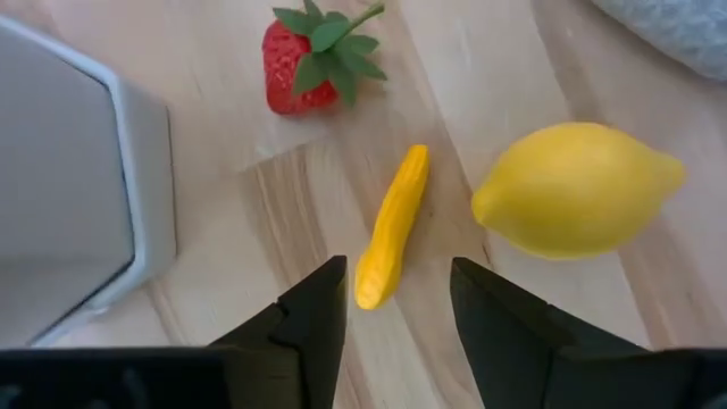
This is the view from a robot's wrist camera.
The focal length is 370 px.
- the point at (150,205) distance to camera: 14.0 centimetres.
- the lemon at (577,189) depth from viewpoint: 10.5 centimetres.
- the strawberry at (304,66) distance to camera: 11.3 centimetres.
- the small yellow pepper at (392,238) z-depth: 13.7 centimetres.
